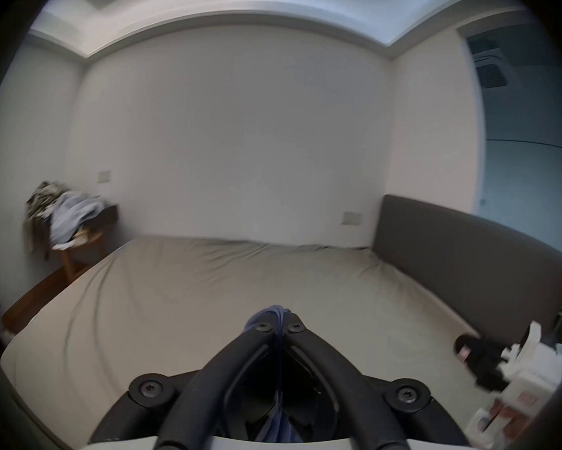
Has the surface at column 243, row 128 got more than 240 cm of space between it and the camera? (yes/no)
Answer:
No
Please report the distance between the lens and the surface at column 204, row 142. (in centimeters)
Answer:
116.9 cm
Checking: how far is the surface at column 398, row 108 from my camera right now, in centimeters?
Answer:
116.2 cm
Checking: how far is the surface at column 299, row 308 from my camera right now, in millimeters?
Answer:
699 mm
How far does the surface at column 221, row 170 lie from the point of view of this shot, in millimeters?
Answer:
1235 mm
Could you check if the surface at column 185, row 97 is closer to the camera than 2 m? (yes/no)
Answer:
Yes
